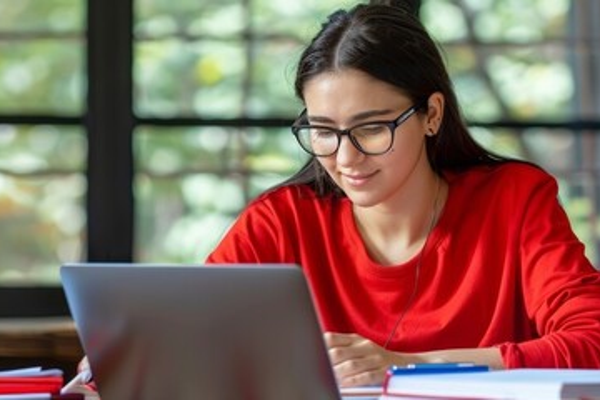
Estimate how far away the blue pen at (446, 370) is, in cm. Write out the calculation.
Edges: (389, 370), (488, 366)
True size across the line of sight ≈ 10.1 cm
Size in the image = √((488 − 389)² + (370 − 366)²) = 99 px
Focal length ≈ 1820 px
Distance from the camera = focal length × true size ÷ size in the image = 1820 × 10.1 ÷ 99 = 185.7 cm
